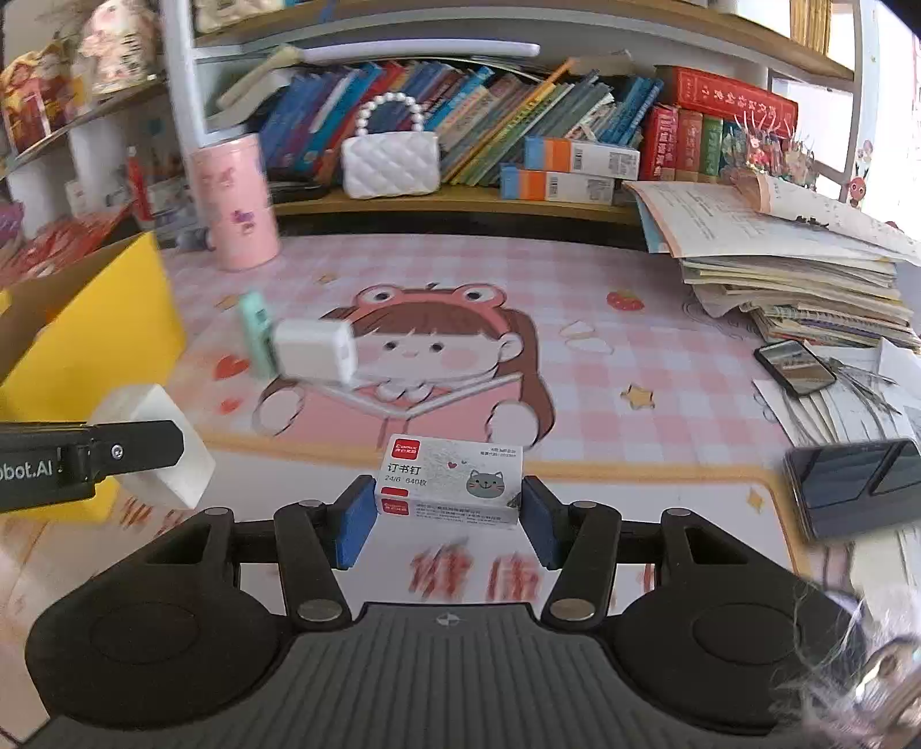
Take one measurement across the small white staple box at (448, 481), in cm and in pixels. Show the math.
Real size ≈ 2.7 cm
Edges: (444, 520), (453, 439)
Size in pixels = √((453 - 444)² + (520 - 439)²) = 81 px
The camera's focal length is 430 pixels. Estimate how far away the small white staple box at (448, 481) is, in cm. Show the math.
Distance from the camera = focal length · real size / size in pixels = 430 · 2.7 / 81 = 14.3 cm
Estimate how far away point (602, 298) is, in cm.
38.4
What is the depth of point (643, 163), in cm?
47.7
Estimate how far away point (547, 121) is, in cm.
47.8
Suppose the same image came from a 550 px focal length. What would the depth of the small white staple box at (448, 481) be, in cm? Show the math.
Distance from the camera = focal length · real size / size in pixels = 550 · 2.7 / 81 = 18.3 cm
